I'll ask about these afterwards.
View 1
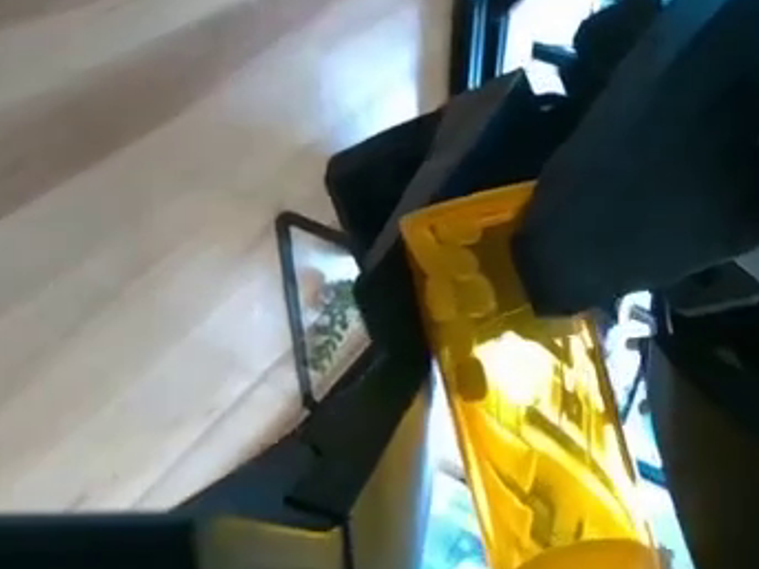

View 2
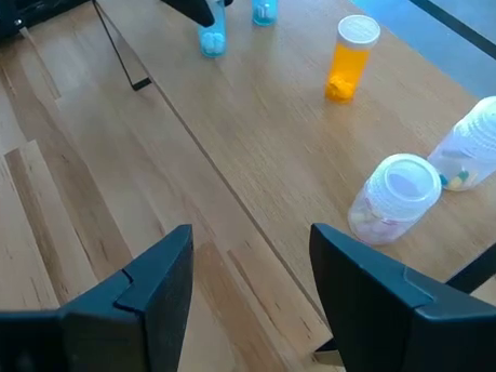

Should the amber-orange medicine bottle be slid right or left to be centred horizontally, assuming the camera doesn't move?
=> left
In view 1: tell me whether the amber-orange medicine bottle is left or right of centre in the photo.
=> right
